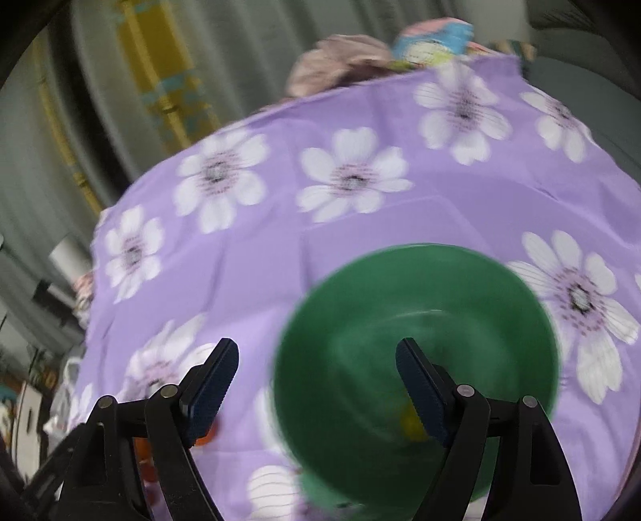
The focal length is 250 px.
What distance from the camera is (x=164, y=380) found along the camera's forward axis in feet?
0.875

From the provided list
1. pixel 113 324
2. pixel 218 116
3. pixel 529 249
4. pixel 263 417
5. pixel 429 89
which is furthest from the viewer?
pixel 218 116

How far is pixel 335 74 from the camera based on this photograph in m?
0.384

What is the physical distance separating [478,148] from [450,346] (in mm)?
468

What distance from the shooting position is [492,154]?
398 mm

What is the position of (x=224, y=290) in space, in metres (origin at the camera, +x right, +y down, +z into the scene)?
(-0.151, 0.024, 0.373)

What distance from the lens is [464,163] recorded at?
0.435 meters

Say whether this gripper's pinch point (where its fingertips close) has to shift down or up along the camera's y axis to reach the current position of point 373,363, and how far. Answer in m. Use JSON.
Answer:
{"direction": "down", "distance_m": 0.046}

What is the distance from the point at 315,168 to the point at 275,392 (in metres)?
0.459

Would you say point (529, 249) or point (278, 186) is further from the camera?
point (278, 186)

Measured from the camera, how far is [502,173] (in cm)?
38.6

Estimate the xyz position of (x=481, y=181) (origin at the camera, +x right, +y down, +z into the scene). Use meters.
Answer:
(0.320, -0.184, 0.387)

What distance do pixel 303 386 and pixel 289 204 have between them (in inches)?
15.65

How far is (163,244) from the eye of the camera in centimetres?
51.7

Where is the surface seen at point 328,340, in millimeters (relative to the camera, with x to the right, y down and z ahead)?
(8, 61, 227)

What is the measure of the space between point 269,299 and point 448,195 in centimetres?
34.4

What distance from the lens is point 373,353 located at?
0.223 m

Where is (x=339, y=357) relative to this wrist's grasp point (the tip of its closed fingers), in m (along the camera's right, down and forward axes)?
(0.018, 0.042, 0.098)

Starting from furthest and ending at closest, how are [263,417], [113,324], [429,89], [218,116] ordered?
[218,116] → [113,324] → [429,89] → [263,417]

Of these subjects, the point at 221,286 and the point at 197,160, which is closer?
the point at 221,286

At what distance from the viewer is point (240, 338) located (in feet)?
0.883

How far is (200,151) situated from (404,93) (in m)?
0.486

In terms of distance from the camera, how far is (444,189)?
0.395 metres

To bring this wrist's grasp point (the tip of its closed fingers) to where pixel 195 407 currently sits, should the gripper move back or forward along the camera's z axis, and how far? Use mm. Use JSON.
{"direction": "back", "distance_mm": 66}

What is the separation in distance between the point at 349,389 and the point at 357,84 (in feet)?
1.788

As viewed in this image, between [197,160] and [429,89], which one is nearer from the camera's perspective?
[429,89]

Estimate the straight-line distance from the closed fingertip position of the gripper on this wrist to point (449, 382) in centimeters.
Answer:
7.2
